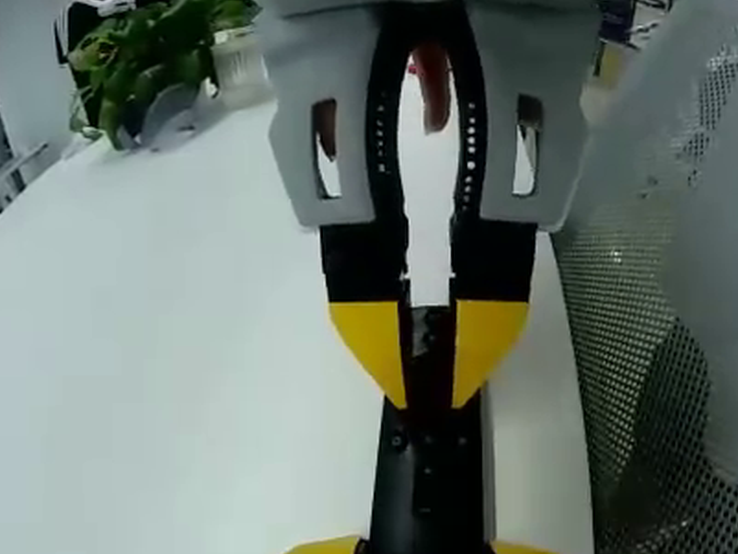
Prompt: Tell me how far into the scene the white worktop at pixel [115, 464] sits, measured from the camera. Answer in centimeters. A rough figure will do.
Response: 14 centimeters

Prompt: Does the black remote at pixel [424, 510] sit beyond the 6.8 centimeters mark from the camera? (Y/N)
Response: Y

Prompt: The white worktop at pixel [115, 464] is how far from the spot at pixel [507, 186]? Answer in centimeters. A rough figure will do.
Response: 20 centimeters

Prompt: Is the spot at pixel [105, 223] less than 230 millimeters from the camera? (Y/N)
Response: N

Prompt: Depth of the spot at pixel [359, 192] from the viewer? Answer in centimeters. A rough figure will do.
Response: 10 centimeters

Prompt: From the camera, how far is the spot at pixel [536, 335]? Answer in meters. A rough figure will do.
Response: 0.17 meters

